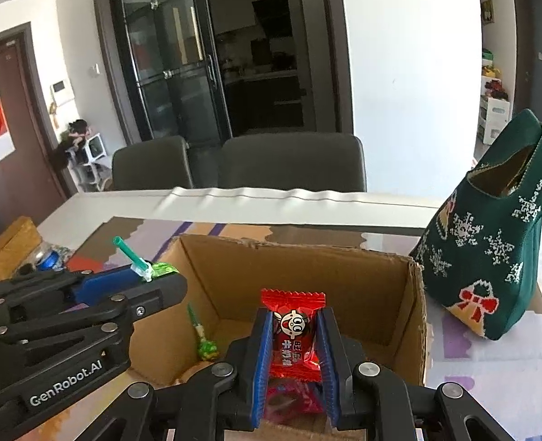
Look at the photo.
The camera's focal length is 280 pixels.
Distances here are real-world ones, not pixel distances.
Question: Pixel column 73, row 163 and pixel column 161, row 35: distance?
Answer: Around 116.8 centimeters, point to point.

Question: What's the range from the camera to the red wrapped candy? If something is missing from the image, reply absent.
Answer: Maybe 11.4 centimeters.

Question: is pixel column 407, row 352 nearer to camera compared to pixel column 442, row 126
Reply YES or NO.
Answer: YES

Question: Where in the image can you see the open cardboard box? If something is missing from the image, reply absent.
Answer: column 362, row 278

